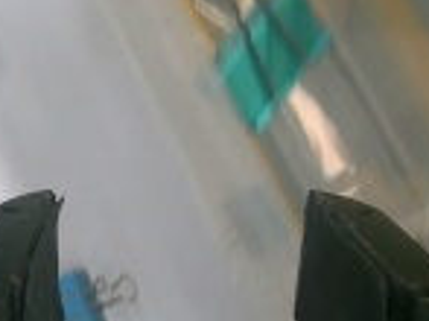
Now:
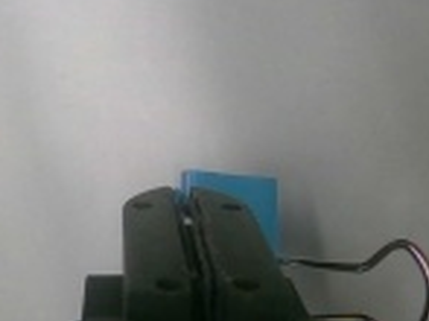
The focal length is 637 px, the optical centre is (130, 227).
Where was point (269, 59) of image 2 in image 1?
[61, 238]
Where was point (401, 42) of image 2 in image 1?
[104, 230]
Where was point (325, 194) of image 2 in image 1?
[84, 283]
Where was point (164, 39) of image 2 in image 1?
hidden
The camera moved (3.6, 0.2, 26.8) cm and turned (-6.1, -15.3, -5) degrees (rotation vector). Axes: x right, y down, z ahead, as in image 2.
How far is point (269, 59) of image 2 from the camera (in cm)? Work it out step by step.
Same point in image 1: (61, 238)
Lens distortion: small
Corrected for the turn = (61, 238) rotated by (6.1, 15.3, 5) degrees = (235, 171)
Parallax in y = 171 - 59 = 112 px
Pixels from centre = 171 - 227 = -56 px
Depth = (focal length * move down - pixels from centre * move ahead) / parallax = (637 * 0.2 - (-56) * 26.8) / 112 = (127.4 - (-1500.8)) / 112 = 1628.2 / 112 = 14.5 cm
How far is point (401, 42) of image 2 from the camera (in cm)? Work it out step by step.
Same point in image 1: (104, 230)
Lens distortion: small
Corrected for the turn = (104, 230) rotated by (6.1, 15.3, 5) degrees = (280, 166)
Parallax in y = 166 - 42 = 124 px
Pixels from centre = 166 - 227 = -61 px
Depth = (focal length * move down - pixels from centre * move ahead) / parallax = (637 * 0.2 - (-61) * 26.8) / 124 = (127.4 - (-1634.8)) / 124 = 1762.2 / 124 = 14.2 cm
